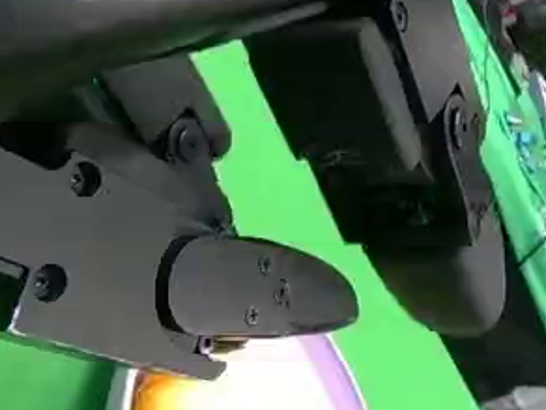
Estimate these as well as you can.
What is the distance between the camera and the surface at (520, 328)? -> About 987 mm.
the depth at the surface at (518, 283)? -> 964 mm from the camera.
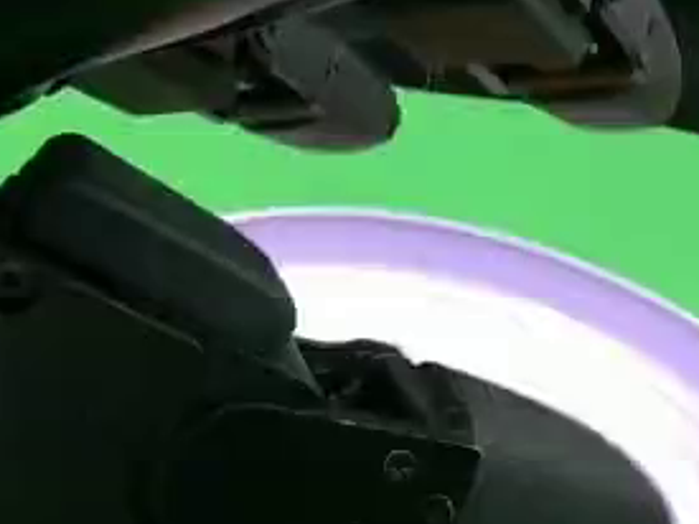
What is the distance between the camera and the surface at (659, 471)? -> About 261 mm.
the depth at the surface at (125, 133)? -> 403 mm from the camera.
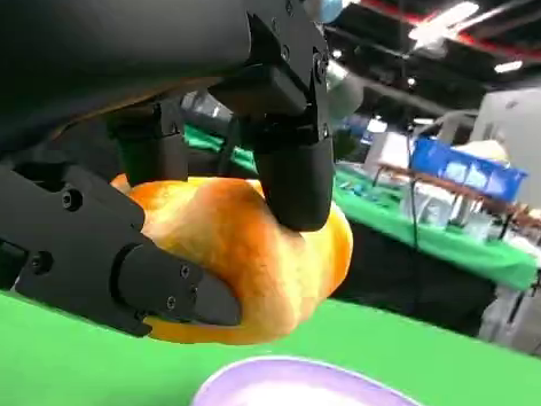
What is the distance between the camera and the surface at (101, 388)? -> About 252 mm.
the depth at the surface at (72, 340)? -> 286 mm from the camera.
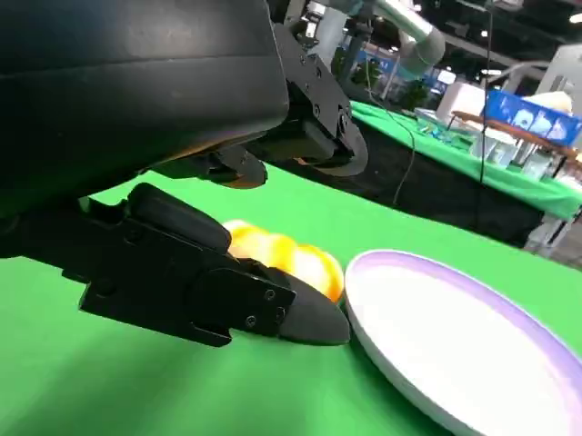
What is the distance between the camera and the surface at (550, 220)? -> About 892 mm.
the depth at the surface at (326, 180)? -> 926 mm from the camera.
